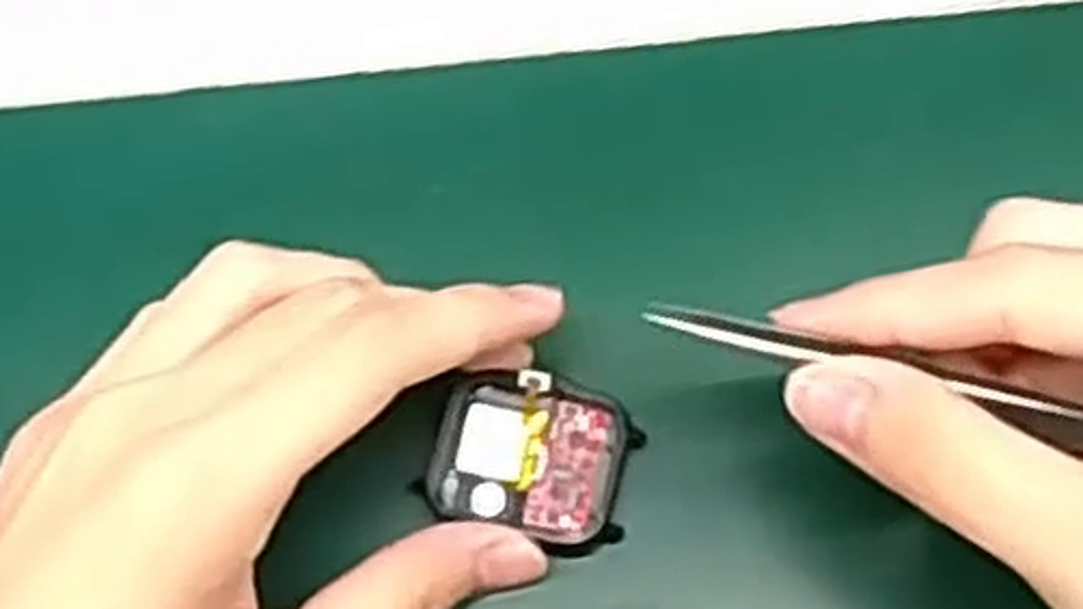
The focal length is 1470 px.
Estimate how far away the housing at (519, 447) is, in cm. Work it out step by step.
Opposite edges: (438, 430), (621, 480)
Actual size ≈ 4.4 cm
Size in the image = √((621 − 438)² + (480 − 430)²) = 190 px
Distance = focal length × actual size / size in the image = 1470 × 4.4 / 190 = 34.0 cm
